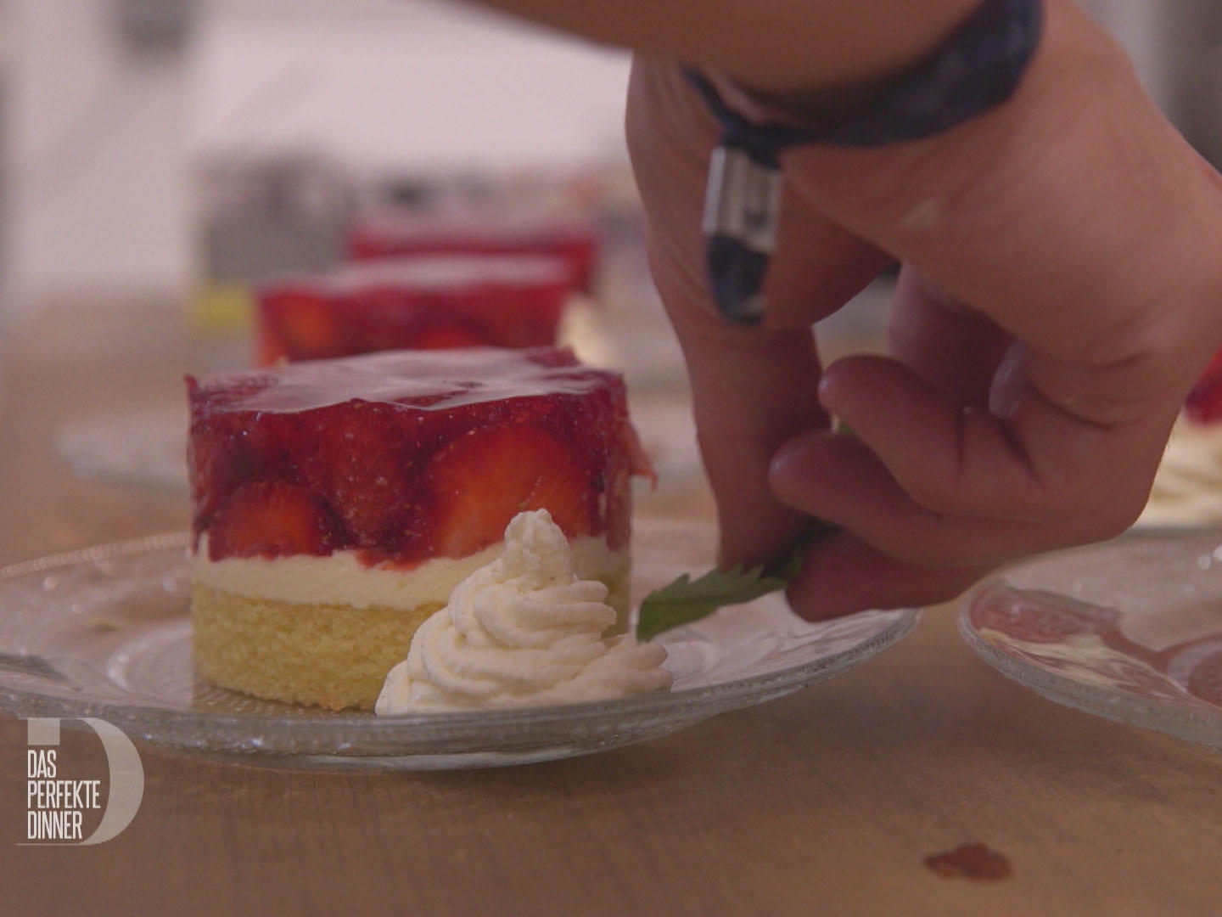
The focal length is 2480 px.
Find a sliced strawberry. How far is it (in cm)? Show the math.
Position in the image: (504, 486)
Edge pixels: (433, 499), (588, 472)
Span in pixels = sqrt((588 - 433)**2 + (499 - 472)**2) = 157 px
Real span ~ 2.8 cm
Distance = focal length * real span / span in pixels = 2480 * 2.8 / 157 = 44.2 cm
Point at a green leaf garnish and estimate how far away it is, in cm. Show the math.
Position in the image: (720, 588)
Edge pixels: (636, 625), (835, 527)
Span in pixels = sqrt((835 - 636)**2 + (625 - 527)**2) = 222 px
Real span ~ 4.0 cm
Distance = focal length * real span / span in pixels = 2480 * 4.0 / 222 = 44.7 cm
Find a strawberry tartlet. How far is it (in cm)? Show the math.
Position in the image: (385, 502)
Edge pixels: (194, 582), (624, 402)
Span in pixels = sqrt((624 - 194)**2 + (582 - 402)**2) = 466 px
Real span ~ 8.5 cm
Distance = focal length * real span / span in pixels = 2480 * 8.5 / 466 = 45.2 cm
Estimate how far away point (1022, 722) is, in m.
0.424
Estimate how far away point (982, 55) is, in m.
0.341
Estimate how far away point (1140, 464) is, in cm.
38.7
